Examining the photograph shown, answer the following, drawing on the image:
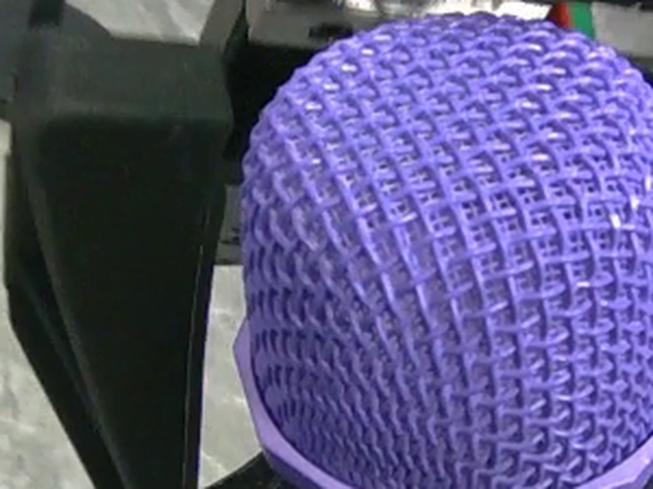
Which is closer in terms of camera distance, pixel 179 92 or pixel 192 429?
pixel 179 92

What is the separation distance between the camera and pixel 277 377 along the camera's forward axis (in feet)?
0.326

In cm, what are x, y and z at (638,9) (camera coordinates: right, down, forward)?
(4.7, -3.6, 13.8)

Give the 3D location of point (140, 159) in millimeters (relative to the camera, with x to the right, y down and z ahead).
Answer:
(-20, -9, 114)

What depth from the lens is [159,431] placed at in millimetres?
150

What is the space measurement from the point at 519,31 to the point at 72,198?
0.056 metres

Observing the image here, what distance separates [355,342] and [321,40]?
53 millimetres

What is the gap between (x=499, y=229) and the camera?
0.279 ft

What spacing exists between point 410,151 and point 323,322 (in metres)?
0.018

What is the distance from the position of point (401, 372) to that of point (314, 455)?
0.016m

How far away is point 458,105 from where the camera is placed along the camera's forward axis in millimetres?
90

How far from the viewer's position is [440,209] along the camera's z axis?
0.086 meters

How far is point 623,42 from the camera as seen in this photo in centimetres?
13.4

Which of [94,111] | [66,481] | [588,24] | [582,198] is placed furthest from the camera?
[66,481]

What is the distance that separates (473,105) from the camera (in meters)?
0.090

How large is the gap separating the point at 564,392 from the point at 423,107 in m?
0.030

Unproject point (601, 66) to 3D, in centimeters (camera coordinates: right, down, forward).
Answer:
(2.8, -1.8, 9.2)

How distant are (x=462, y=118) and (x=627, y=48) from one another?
0.056m

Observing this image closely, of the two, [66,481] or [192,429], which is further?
[66,481]

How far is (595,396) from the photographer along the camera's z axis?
0.089 m

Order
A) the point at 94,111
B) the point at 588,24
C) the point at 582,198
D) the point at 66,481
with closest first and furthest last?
the point at 582,198 < the point at 94,111 < the point at 588,24 < the point at 66,481

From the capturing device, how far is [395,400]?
0.091 meters

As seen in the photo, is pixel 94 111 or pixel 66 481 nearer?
pixel 94 111
